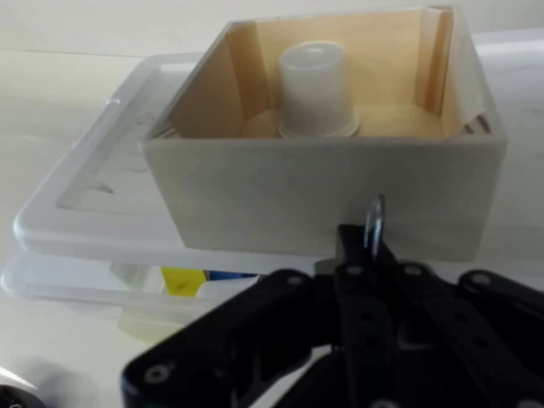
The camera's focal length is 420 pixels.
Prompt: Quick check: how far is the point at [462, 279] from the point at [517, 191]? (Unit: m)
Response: Approximately 0.114m.

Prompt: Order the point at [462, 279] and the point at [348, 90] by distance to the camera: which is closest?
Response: Should be the point at [462, 279].

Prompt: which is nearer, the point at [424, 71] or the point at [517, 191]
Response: The point at [517, 191] is the nearer one.

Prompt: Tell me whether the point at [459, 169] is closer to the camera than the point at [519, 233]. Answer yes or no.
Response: yes

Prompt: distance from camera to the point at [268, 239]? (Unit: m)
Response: Its depth is about 0.191m.

